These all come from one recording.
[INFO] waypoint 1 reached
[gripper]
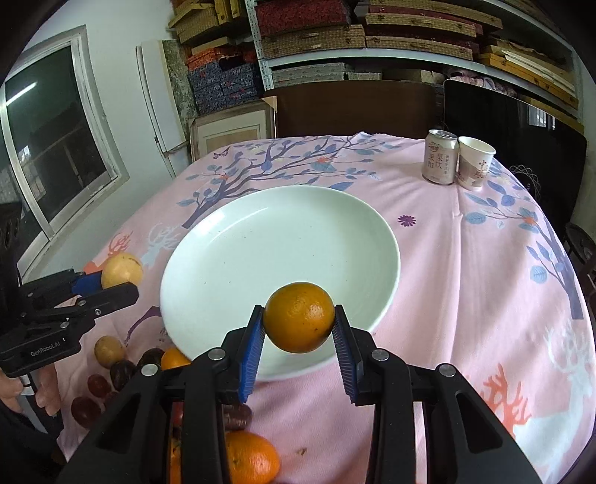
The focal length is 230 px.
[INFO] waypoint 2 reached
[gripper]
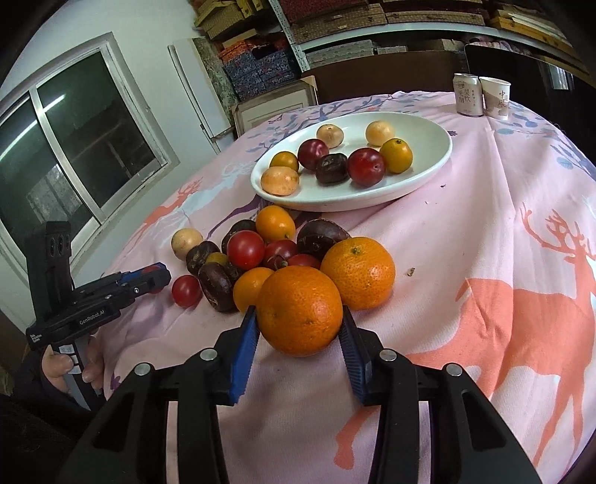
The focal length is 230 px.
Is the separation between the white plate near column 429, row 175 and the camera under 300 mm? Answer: yes
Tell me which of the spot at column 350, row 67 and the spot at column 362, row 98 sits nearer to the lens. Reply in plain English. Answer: That would be the spot at column 362, row 98.
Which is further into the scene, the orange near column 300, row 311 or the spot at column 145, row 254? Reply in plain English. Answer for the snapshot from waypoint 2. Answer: That's the spot at column 145, row 254.
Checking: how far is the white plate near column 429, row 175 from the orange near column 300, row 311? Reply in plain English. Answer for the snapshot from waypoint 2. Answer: Around 160 mm.
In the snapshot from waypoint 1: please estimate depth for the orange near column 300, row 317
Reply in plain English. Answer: Looks like 102 mm.
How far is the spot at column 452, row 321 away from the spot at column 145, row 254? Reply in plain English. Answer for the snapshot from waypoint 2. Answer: It's about 392 mm.
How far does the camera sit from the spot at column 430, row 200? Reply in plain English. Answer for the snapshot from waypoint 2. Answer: Somewhere near 185 mm.
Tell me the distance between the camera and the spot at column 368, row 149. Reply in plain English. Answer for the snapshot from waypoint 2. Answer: Depth: 202 mm.
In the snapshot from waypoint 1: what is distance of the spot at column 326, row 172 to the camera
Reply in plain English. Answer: The spot at column 326, row 172 sits about 420 mm away.
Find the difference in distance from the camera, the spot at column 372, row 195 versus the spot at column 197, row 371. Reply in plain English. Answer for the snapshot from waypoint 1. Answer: About 277 mm further away.
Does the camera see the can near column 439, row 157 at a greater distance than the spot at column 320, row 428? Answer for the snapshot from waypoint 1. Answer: yes
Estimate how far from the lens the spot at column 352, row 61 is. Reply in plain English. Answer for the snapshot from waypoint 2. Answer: Maybe 883 mm.
